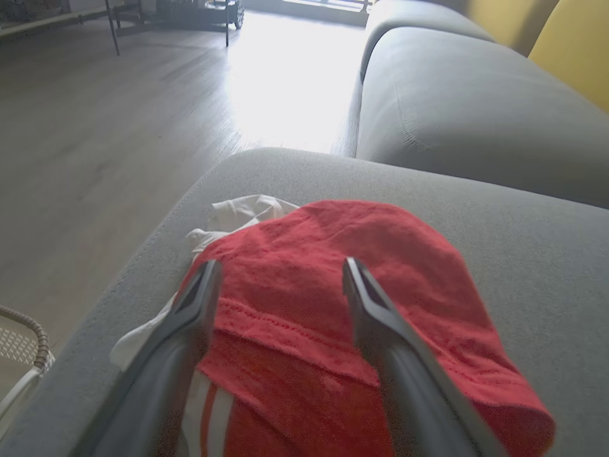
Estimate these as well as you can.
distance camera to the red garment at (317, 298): 151 mm
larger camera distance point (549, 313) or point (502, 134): point (502, 134)
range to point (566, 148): 554 mm
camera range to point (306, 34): 2664 mm
